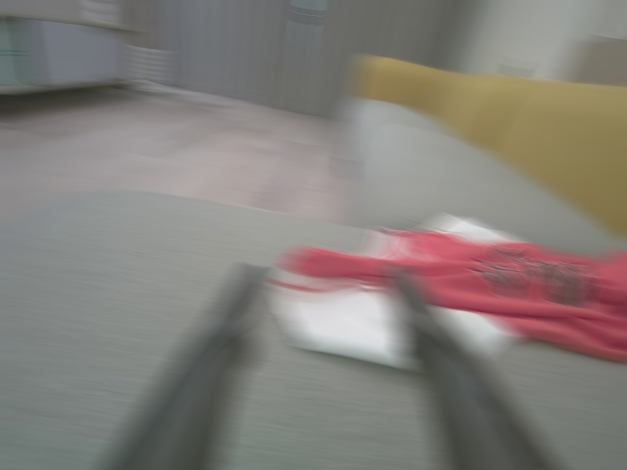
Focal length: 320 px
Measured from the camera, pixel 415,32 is 3.03 meters away.
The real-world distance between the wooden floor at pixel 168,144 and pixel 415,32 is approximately 2.60 meters.
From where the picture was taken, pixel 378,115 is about 1.72 meters away.
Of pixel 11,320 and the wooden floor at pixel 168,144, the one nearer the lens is pixel 11,320.
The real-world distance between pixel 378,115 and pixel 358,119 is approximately 0.14 meters.
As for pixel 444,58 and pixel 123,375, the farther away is pixel 444,58.
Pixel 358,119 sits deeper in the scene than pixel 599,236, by 1.21 meters.
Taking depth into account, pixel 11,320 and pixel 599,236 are 0.88 meters apart.
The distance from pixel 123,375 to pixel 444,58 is 3.71 meters.
